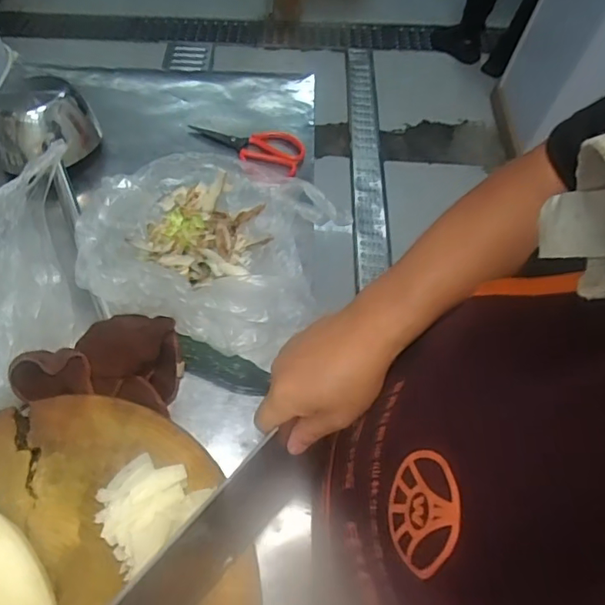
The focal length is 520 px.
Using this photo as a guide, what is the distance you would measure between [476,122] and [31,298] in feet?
6.872

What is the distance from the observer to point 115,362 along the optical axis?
57.9cm

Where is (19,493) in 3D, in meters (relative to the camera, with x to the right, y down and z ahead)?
(-0.276, 0.184, 0.492)

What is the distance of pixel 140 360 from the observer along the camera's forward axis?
1.934 ft

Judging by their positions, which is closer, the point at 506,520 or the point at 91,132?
the point at 506,520

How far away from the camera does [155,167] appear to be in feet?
2.415

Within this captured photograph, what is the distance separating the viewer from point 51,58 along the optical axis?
2.394 meters

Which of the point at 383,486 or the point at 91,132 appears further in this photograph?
the point at 91,132

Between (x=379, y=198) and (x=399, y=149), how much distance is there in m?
0.301

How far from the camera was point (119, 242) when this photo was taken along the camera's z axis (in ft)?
2.173

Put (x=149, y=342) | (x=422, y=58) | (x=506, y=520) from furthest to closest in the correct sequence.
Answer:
(x=422, y=58) → (x=149, y=342) → (x=506, y=520)

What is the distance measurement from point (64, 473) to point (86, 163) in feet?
1.707

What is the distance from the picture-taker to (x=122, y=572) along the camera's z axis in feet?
1.540

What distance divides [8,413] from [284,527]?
31.2 cm

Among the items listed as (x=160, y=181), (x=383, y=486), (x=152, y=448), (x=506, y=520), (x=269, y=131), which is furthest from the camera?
(x=269, y=131)

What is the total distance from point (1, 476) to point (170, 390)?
0.668 feet

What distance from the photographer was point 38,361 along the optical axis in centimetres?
57.2

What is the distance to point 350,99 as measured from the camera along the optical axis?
6.827 ft

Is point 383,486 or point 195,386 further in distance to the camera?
point 195,386

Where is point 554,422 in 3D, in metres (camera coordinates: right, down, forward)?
(0.118, 0.055, 0.282)

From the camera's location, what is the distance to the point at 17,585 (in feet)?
1.411

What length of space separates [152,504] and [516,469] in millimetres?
327

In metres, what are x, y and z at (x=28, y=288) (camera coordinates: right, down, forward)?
(-0.327, -0.017, 0.580)
